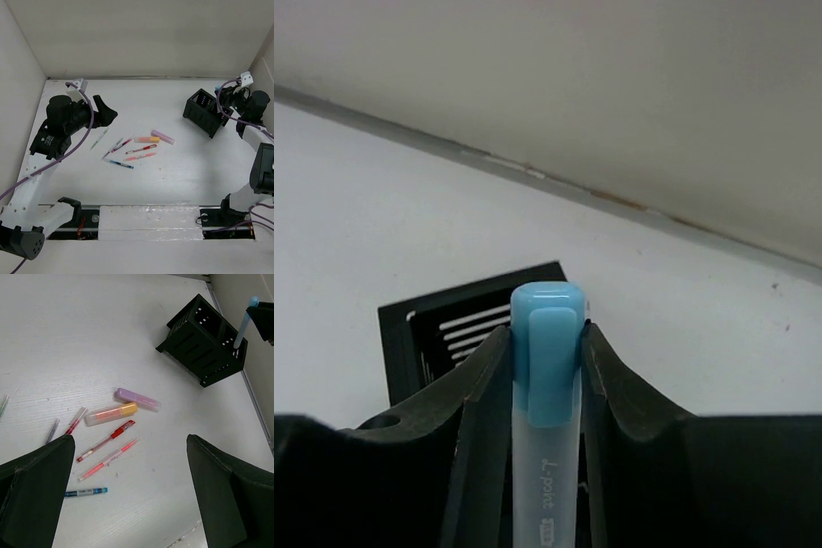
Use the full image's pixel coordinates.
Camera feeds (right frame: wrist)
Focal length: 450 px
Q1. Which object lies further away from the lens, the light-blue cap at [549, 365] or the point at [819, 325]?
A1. the point at [819, 325]

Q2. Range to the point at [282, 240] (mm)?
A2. 458 millimetres

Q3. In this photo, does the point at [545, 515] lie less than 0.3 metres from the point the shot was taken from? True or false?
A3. true

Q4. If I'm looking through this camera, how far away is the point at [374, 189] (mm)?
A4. 501 millimetres

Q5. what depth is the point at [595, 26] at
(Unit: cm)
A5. 37.9 centimetres

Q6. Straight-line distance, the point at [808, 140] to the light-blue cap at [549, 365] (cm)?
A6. 34.2 centimetres

